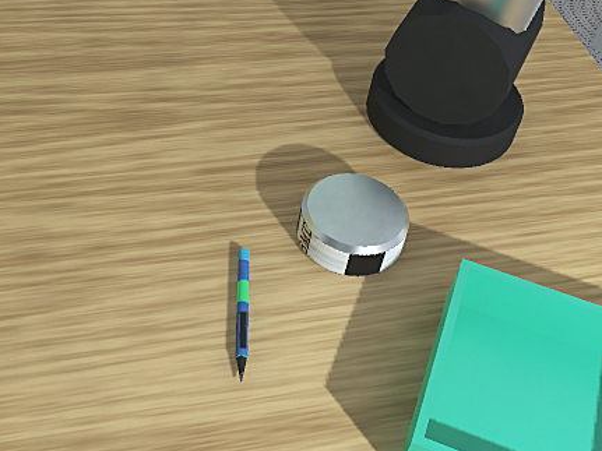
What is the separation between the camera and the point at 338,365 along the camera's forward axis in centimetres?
64.3

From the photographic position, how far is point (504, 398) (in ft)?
2.10

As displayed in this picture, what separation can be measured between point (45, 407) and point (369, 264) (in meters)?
0.26

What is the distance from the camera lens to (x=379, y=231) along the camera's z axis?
0.69m

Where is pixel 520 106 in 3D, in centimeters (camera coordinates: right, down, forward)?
(19.6, -10.7, 81.0)

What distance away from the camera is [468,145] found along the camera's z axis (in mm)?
772

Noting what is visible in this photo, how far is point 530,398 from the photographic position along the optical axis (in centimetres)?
64.4

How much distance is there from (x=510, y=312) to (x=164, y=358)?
0.26 m

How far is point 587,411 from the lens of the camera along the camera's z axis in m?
0.64

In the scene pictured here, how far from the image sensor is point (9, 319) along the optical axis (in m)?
0.63

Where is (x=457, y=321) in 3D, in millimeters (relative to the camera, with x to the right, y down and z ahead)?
(116, 71, 680)

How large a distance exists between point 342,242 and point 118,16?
0.37m

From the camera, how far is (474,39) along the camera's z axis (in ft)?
2.30
